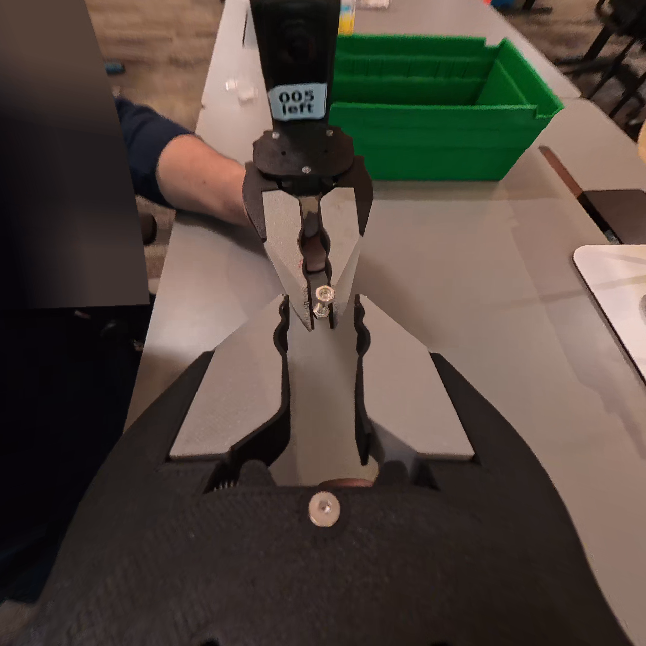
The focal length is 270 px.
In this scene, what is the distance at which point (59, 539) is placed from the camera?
0.999 ft

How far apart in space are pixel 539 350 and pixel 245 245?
358mm

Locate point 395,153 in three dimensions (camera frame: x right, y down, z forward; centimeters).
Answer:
(9.9, -23.2, 37.1)

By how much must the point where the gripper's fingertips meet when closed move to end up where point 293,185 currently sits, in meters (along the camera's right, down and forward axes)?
(-0.021, -0.085, 0.044)

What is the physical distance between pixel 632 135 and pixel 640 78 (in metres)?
0.516

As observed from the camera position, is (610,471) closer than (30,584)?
Yes

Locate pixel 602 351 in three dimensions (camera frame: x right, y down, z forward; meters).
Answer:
(0.297, 0.030, 0.288)

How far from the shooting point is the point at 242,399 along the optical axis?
7.6 cm

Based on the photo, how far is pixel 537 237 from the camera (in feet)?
1.193

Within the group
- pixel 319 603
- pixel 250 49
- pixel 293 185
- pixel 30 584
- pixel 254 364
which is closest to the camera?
pixel 319 603

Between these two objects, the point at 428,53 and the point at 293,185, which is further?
the point at 428,53

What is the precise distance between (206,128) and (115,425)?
0.483 m

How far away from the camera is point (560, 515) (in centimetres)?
5.3

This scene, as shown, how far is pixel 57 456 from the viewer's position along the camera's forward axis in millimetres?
265

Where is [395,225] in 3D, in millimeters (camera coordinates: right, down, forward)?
(99, -133, 370)

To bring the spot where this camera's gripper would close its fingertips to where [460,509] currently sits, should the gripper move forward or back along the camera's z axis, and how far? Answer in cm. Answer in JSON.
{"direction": "back", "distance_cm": 10.3}

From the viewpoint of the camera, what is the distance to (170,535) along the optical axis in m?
0.046

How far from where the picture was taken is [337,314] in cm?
16.6

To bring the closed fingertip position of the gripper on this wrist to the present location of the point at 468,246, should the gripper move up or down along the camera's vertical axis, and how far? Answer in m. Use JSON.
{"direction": "up", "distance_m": 0.086}

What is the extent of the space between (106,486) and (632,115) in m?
3.339

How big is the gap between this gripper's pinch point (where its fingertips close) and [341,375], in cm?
13.7

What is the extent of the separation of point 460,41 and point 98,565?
25.63 inches

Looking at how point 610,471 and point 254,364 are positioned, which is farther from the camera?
point 610,471

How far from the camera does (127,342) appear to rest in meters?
0.337

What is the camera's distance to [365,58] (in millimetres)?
431

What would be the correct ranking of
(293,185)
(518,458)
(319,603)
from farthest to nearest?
(293,185), (518,458), (319,603)

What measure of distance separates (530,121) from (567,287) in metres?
0.210
